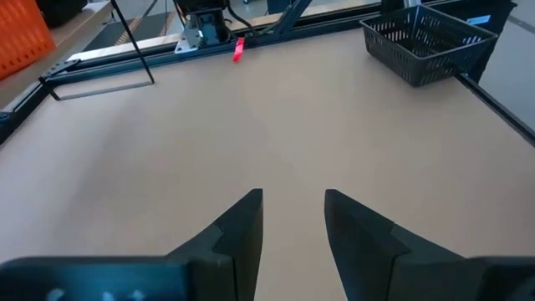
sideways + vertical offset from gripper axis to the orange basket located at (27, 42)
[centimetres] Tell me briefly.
Shift 24.7 centimetres to the left and 6.8 centimetres up.
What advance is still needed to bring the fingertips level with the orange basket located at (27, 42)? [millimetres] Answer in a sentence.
In the gripper's forward direction, the gap from the tips to the orange basket located at (27, 42) measures 184 millimetres.
